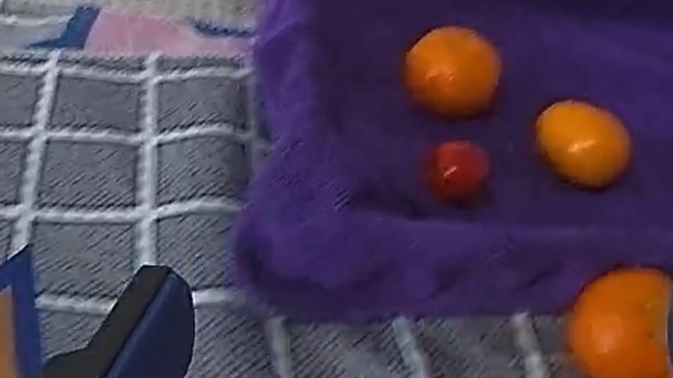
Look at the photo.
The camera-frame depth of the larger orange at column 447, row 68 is 316 mm.
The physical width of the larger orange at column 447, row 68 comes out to 40 mm.
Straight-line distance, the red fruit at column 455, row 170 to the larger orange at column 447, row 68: 56 mm.
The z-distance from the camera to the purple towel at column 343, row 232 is 217 mm.
